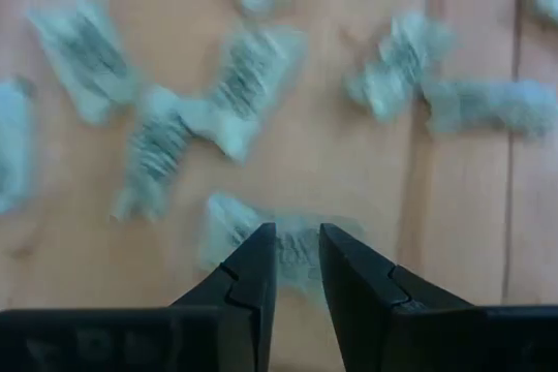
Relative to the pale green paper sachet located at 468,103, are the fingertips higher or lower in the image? lower
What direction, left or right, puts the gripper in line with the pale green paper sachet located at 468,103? right
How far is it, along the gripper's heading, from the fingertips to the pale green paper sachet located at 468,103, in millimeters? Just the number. 41
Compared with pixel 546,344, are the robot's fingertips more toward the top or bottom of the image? top
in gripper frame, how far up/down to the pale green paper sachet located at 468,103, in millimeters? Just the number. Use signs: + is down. -39
